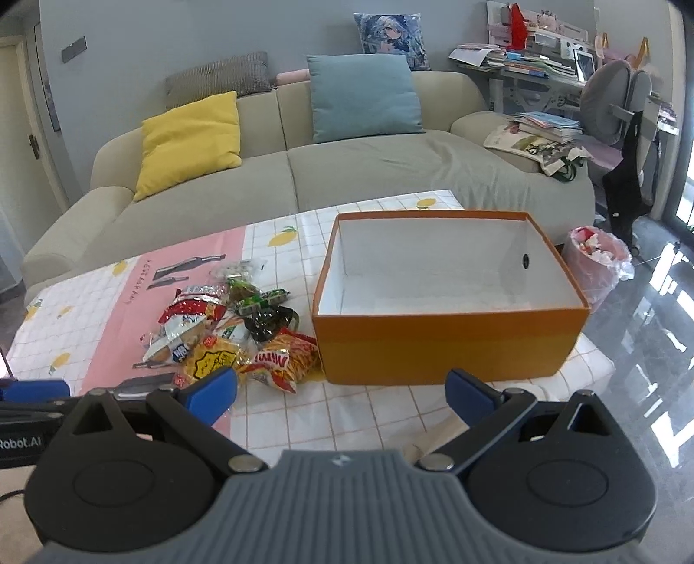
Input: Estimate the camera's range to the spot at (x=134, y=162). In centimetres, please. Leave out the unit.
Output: 118.3
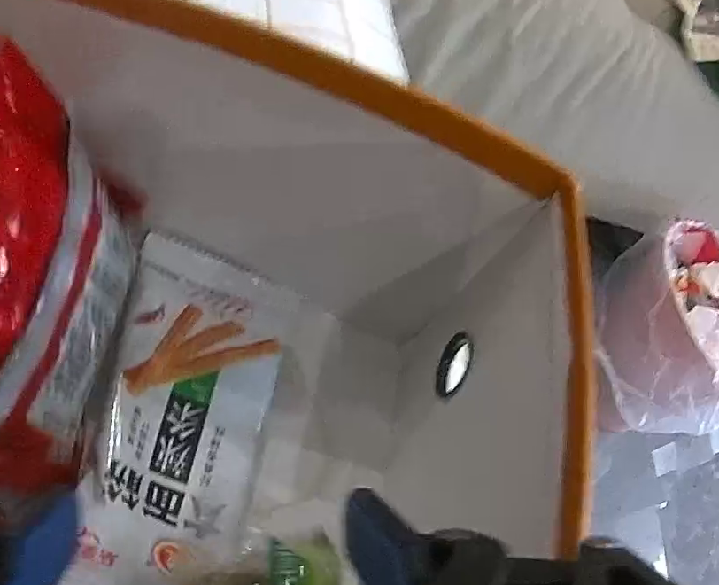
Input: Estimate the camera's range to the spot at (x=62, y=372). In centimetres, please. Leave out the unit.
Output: 17.2
